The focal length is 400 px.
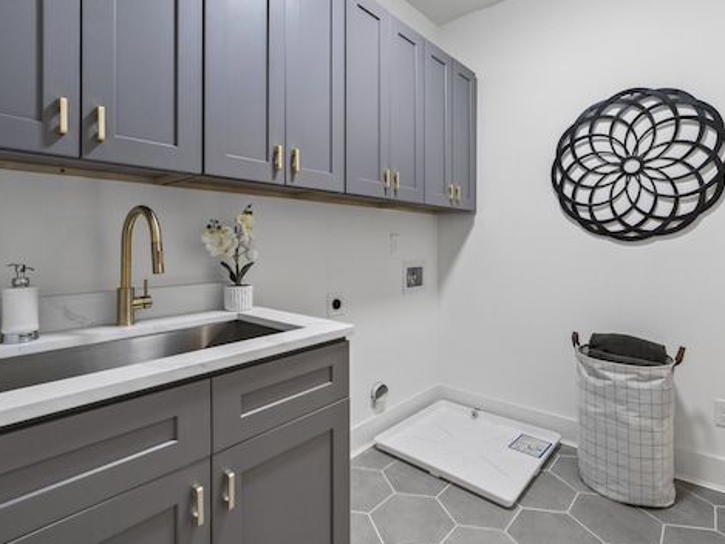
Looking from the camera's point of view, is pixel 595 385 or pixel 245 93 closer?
pixel 245 93

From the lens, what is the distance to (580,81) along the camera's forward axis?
218 cm

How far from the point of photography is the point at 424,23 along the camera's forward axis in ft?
8.79

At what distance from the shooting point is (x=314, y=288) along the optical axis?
2.04 m

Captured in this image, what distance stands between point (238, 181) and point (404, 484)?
5.19 ft

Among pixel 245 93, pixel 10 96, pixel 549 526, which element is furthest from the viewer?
pixel 549 526

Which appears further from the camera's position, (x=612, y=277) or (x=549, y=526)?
(x=612, y=277)

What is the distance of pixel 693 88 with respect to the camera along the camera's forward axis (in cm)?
186

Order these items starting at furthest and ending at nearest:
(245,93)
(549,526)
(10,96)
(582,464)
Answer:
(582,464)
(549,526)
(245,93)
(10,96)

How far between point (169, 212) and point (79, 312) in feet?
1.45

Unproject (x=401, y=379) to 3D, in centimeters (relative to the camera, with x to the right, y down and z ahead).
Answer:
(25, 68, 259)

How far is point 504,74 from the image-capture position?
2462 millimetres

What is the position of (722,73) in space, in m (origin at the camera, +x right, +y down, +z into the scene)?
(1.69, -0.93, 1.78)

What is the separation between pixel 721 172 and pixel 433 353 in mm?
1894

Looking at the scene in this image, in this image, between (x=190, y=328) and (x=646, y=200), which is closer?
(x=190, y=328)

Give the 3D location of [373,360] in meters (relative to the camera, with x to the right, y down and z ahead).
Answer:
(0.07, 0.51, 2.38)

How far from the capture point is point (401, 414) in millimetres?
2583

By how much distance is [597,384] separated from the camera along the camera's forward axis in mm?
1849

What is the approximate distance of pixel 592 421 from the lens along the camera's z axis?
6.17 ft

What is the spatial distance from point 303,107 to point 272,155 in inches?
9.5

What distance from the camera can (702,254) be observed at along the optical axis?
1.88m

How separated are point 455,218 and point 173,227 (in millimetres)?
1856

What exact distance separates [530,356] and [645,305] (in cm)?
69
